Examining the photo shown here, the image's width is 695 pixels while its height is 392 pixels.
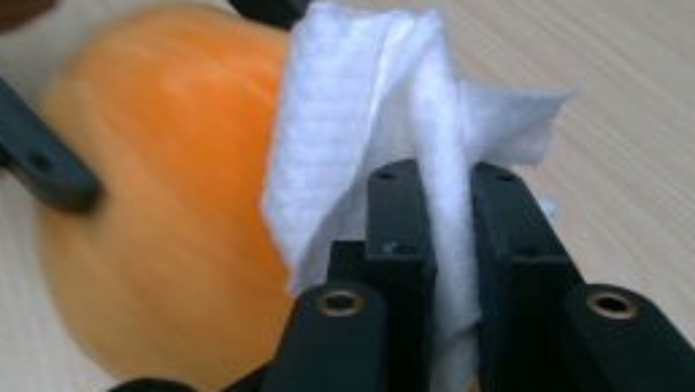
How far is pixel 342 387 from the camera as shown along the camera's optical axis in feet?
0.181

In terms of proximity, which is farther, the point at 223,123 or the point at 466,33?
the point at 466,33

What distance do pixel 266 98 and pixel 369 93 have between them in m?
0.021

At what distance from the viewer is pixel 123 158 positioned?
133 millimetres

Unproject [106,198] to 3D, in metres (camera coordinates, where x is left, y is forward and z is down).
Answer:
(0.053, 0.133, 0.000)

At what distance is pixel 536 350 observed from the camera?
0.074 meters

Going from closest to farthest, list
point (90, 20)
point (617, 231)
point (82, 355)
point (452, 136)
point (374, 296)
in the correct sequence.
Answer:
point (374, 296) → point (452, 136) → point (82, 355) → point (617, 231) → point (90, 20)

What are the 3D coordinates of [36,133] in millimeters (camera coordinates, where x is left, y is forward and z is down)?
(64, 124, -13)

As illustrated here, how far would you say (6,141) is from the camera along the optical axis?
122 mm

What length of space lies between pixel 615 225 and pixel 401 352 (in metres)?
0.206

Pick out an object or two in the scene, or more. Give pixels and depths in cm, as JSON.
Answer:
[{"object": "folded white wipe", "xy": [377, 125], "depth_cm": 10.3}]

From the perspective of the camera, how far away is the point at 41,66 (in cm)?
29.3

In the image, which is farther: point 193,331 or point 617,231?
point 617,231

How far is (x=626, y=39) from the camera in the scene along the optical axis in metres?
0.338

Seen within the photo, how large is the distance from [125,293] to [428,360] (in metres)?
0.074

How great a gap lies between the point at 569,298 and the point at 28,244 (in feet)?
0.711

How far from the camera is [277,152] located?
100 mm

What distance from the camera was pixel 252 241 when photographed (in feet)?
0.354
